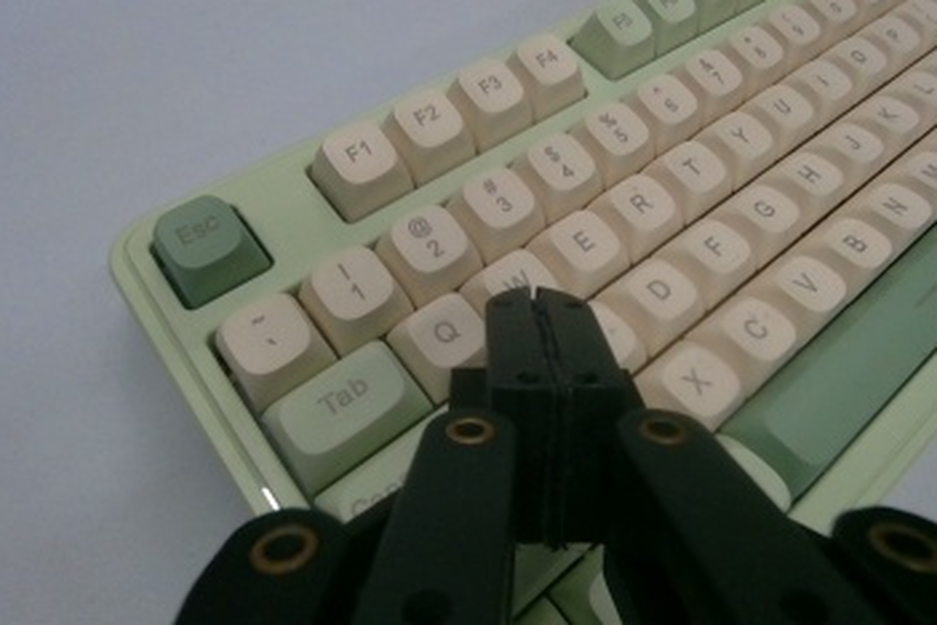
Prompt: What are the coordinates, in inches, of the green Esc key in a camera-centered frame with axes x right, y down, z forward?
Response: [-2.0, -0.4, 4.5]

